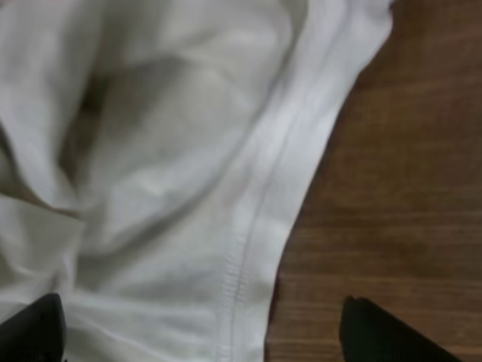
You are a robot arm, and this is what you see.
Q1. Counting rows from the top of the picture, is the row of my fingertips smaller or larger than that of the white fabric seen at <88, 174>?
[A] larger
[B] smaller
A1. A

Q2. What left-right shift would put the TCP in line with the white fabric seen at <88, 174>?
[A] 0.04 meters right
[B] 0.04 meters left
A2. B

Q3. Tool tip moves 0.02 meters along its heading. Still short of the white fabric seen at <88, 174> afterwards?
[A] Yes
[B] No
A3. A

